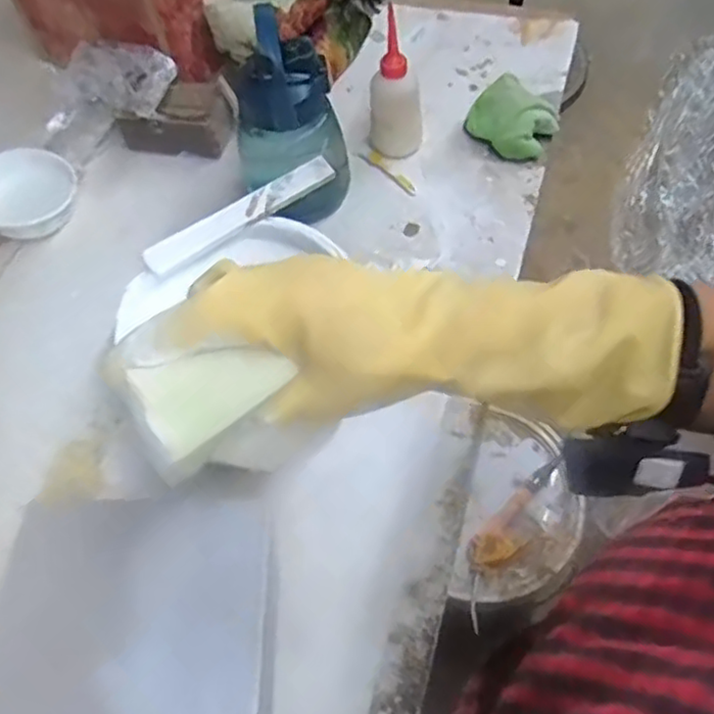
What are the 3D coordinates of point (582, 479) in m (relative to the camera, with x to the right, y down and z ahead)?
(0.121, 0.065, 0.366)

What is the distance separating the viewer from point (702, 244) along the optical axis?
1469mm

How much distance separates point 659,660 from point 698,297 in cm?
18.3

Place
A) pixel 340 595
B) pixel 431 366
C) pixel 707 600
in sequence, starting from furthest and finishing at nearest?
pixel 340 595 → pixel 431 366 → pixel 707 600

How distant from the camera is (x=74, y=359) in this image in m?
0.75

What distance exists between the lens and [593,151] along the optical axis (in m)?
1.62

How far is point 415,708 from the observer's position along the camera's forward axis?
0.55m

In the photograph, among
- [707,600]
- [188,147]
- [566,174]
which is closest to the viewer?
[707,600]

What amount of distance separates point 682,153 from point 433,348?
154.1 centimetres

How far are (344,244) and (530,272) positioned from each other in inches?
31.31

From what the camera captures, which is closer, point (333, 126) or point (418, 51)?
point (333, 126)

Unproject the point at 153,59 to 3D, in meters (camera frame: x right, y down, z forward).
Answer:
(-0.230, -0.337, 0.784)

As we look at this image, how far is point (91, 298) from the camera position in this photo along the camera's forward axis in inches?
30.35

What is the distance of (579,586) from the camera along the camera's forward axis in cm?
29.0

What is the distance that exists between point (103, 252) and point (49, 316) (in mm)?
90

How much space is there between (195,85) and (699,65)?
1416 mm

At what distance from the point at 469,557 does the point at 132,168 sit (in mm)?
675

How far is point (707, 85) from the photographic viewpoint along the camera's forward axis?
1654mm

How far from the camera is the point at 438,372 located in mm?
319

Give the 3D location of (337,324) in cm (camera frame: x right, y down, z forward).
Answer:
(-0.8, -1.4, 30.3)

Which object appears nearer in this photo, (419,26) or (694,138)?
(419,26)

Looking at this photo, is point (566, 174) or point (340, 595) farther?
point (566, 174)

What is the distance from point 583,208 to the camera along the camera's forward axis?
5.077 feet
